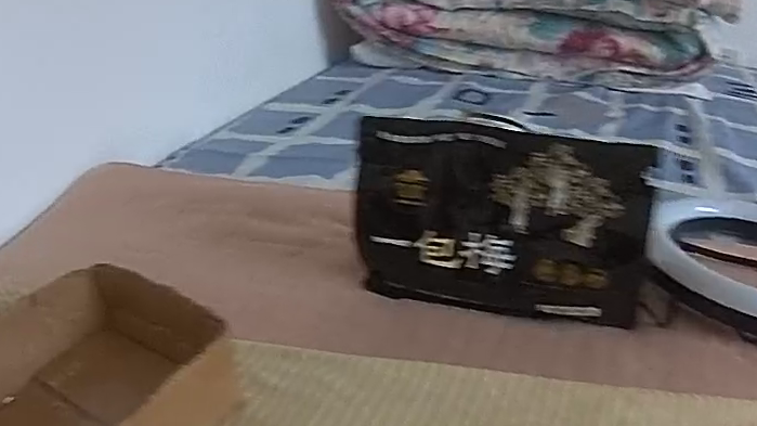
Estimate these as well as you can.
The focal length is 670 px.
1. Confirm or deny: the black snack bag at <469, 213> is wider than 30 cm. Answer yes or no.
no
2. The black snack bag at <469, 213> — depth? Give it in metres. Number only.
0.512
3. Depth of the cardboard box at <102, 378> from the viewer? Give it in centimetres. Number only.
45.2
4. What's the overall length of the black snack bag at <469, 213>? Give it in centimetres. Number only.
22.8
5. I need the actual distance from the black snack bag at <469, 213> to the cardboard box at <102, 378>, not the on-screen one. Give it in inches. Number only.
12.1
